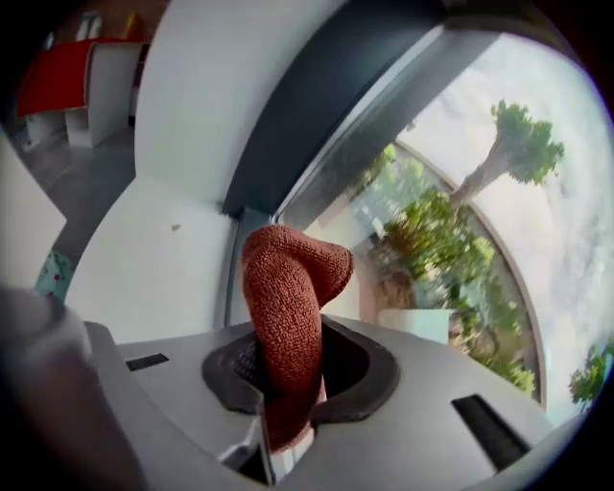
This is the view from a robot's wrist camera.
**Question:** What distance separates pixel (317, 353) from the camera?
**Answer:** ~6.9 cm

**Question:** What distance separates pixel (342, 132) from the camera?
**Answer:** ~21.1 cm

**Question:** What distance separates pixel (268, 356) from the camera?
**Answer:** ~6.5 cm

**Question:** What distance separates pixel (254, 362) from the camera?
**Answer:** ~6.6 cm

**Question:** What distance separates pixel (311, 301) from the camera?
**Answer:** ~7.6 cm

**Question:** What distance separates pixel (252, 111) from the camera?
**Answer:** ~19.2 cm

